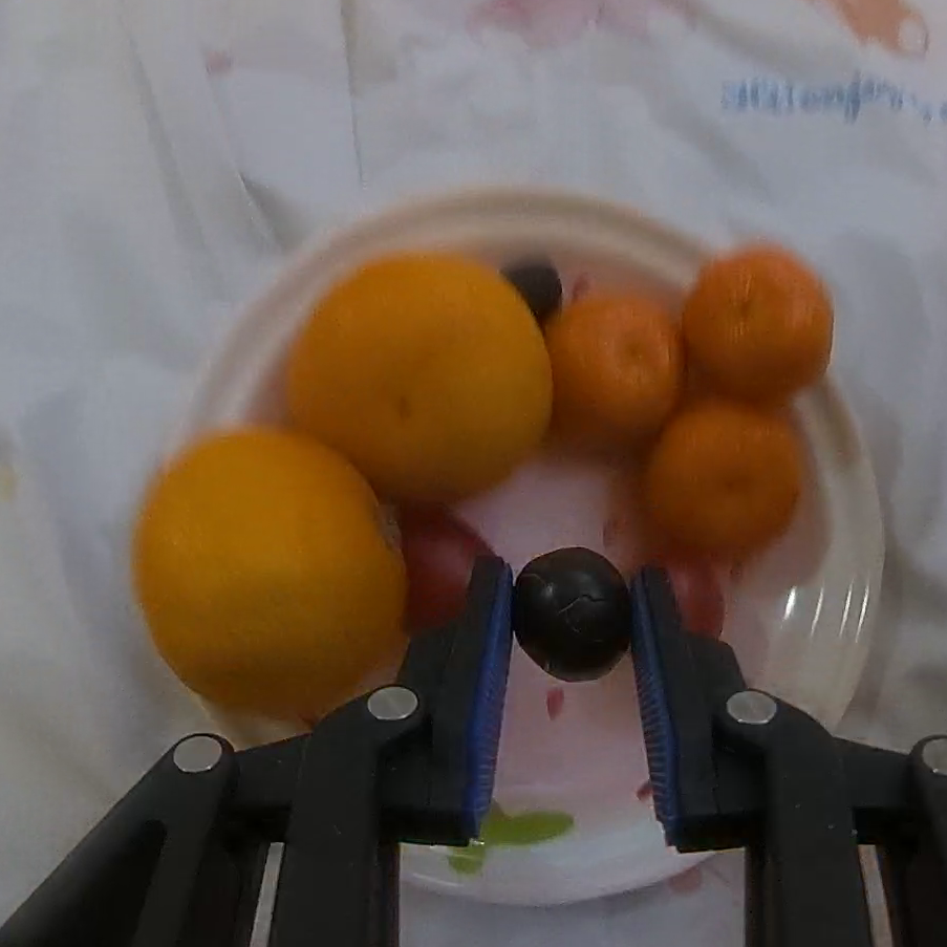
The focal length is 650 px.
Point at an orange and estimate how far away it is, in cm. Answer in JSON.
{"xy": [415, 369], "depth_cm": 13.4}
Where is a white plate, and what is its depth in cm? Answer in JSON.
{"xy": [800, 610], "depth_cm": 17.8}
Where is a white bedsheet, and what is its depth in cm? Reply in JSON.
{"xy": [211, 9], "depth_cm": 19.1}
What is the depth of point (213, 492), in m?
0.104
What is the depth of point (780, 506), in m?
0.165
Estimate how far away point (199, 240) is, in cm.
17.2
